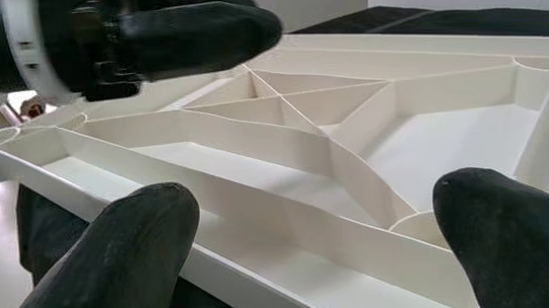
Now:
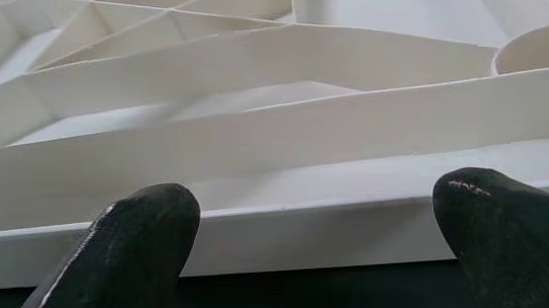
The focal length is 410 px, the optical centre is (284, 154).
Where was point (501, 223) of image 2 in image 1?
on the gripper
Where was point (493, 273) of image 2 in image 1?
on the gripper
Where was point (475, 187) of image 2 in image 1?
on the gripper
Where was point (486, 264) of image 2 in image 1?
on the gripper
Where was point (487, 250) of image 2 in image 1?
on the gripper
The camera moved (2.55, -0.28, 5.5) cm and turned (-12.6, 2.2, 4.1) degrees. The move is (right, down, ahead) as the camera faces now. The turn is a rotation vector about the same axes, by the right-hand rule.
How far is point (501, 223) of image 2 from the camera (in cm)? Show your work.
Same point in image 1: it moves with the camera, so can't triangulate
Depth by eye ≈ 7.1 cm
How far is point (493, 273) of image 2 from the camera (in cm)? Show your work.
Same point in image 1: it moves with the camera, so can't triangulate
Depth by eye ≈ 7.6 cm
